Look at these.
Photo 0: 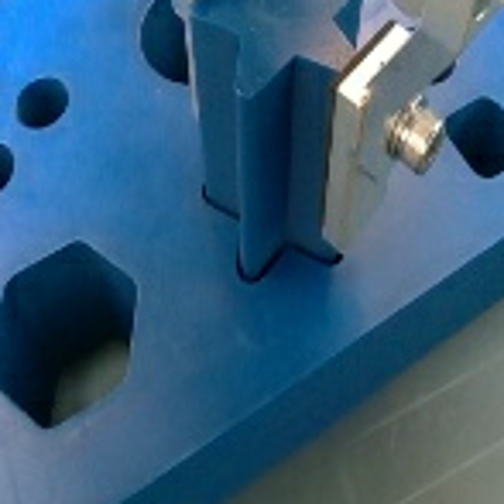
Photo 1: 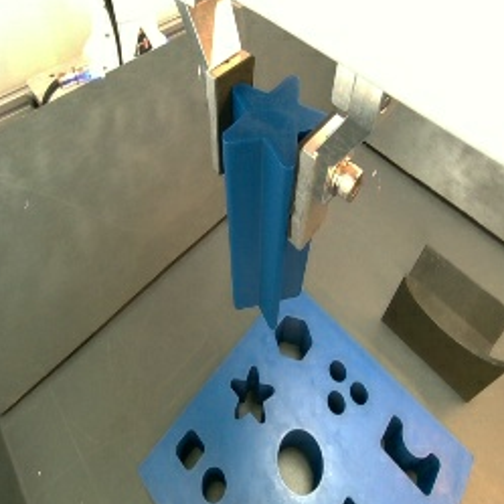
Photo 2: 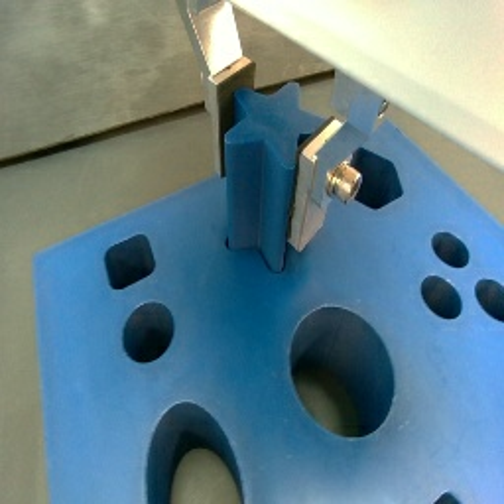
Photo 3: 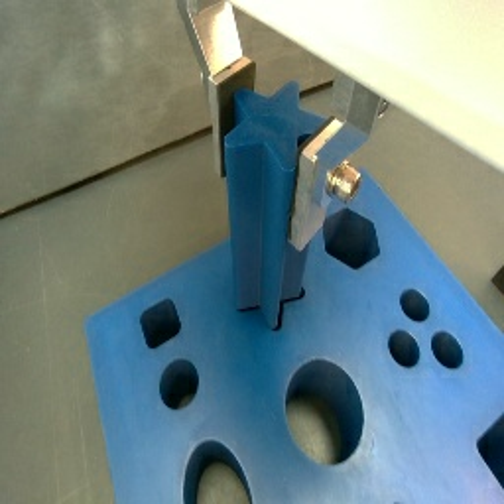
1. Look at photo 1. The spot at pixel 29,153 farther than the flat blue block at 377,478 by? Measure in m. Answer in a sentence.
Compared with the flat blue block at 377,478, the spot at pixel 29,153 is farther from the lens by 0.061 metres.
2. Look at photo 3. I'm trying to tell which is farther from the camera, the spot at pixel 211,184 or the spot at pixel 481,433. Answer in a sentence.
Out of the spot at pixel 211,184 and the spot at pixel 481,433, the one further from the camera is the spot at pixel 211,184.
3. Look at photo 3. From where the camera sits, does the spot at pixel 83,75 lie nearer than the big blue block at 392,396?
No.
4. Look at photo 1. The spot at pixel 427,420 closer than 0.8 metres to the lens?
Yes.
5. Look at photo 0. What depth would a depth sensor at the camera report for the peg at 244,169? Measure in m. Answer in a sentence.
The peg at 244,169 sits 0.122 metres from the camera.
